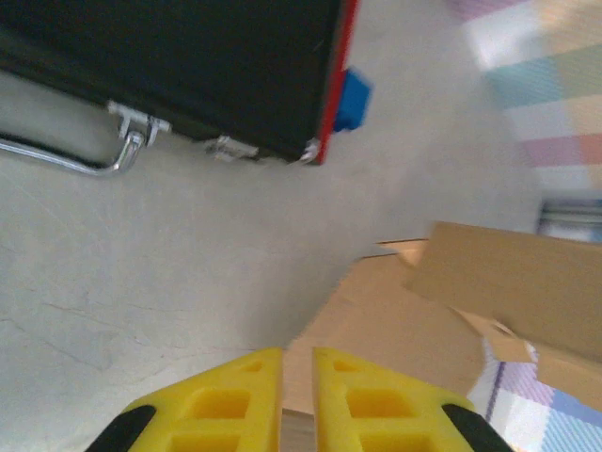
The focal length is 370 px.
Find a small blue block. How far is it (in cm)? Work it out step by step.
Location: (356, 88)
Opposite edges: (347, 129), (359, 75)
Size in pixels = sqrt((359 - 347)^2 + (129 - 75)^2) = 55 px
Physical size ≈ 4.4 cm
Depth = focal length * physical size / size in pixels = 370 * 4.4 / 55 = 29.6 cm
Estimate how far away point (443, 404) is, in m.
0.063
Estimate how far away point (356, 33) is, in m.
0.341
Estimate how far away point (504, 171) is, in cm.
60.2
